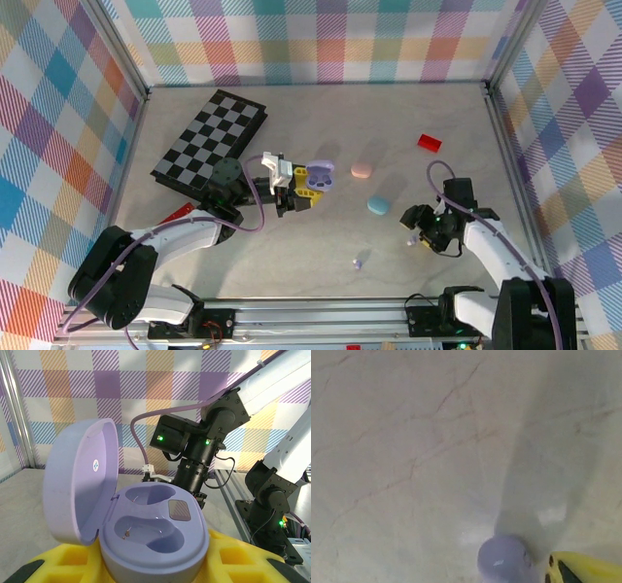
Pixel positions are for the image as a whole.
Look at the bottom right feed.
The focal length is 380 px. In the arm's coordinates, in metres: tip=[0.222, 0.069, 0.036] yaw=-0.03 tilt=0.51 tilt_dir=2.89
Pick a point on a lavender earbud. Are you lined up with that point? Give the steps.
Lavender earbud: at (505, 575)
Spot straight below the gripper: (469, 514)
Error right in the picture ~ 0.015 m
Error up in the picture ~ -0.010 m
Picture right, in the arm's axes = (cos(yaw), sin(yaw)) = (cos(-0.03), sin(-0.03)) = (1.000, -0.030)
Picture up, in the arm's axes = (-sin(yaw), cos(yaw)) = (0.030, 1.000)
Move = error right * picture right + error up * picture up = 0.015 * (1.000, -0.030) + (-0.010) * (0.030, 1.000) = (0.015, -0.010) m
Target = tip + move = (0.222, 0.069) + (0.015, -0.010) = (0.237, 0.059) m
Length of the move = sqrt(0.015**2 + (-0.010)**2) = 0.018 m
Lined up (within 0.02 m)? 0.018 < 0.02, so yes
